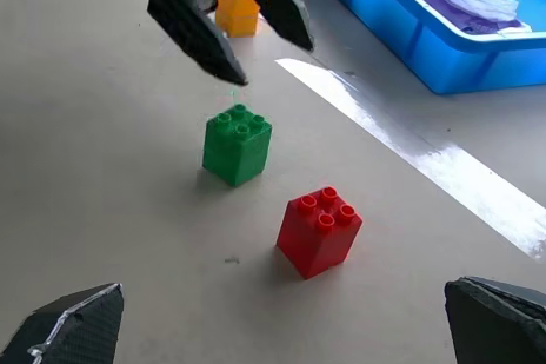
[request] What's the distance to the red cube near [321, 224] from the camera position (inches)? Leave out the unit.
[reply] 9.4
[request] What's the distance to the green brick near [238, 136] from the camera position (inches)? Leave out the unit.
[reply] 10.8
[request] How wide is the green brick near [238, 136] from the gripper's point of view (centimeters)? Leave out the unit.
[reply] 4.0
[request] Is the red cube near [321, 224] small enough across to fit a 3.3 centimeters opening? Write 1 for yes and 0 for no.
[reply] 0
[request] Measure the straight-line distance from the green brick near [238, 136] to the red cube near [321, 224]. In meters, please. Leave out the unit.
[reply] 0.079
